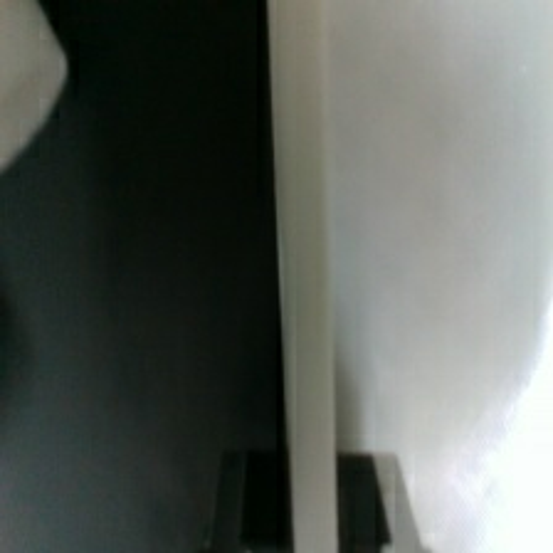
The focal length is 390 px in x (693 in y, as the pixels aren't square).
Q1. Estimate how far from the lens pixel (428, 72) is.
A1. around 6.8 cm

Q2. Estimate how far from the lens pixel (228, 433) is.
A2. around 8.7 cm

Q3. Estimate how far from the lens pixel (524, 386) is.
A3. around 7.7 cm

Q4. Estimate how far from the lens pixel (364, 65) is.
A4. around 6.8 cm

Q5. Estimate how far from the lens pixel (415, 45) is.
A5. around 6.7 cm

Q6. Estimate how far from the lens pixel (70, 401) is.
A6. around 8.4 cm

